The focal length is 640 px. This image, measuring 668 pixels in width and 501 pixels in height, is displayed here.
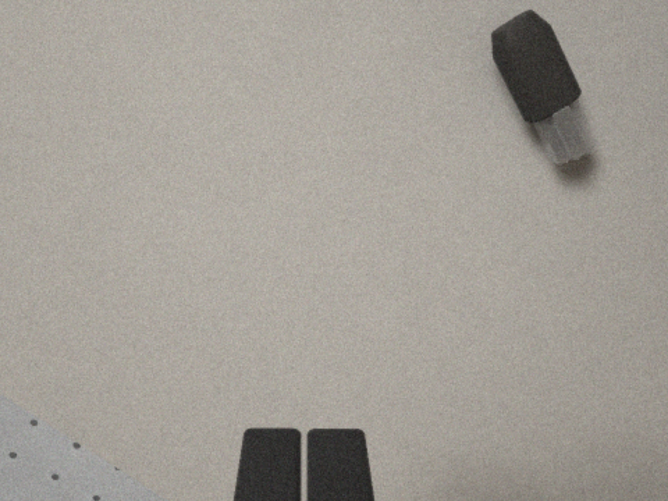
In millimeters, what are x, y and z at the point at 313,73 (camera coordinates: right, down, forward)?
(-6, -50, 182)

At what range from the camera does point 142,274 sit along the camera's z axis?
0.200m

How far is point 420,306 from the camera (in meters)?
0.208

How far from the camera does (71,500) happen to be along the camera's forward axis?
8.99 inches

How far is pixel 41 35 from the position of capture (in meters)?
0.175

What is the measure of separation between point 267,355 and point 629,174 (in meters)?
0.125

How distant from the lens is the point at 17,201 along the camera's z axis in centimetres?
19.0

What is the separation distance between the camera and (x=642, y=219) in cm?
20.2

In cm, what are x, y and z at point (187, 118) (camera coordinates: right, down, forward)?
(-4.3, -3.8, 18.4)

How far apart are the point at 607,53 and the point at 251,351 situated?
0.456 feet

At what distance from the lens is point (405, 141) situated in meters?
0.190

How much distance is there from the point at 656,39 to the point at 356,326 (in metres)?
0.119

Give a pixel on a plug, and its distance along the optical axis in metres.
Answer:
(543,85), 0.175 metres

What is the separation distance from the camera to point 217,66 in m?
0.180

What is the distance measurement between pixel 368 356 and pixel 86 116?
116 mm
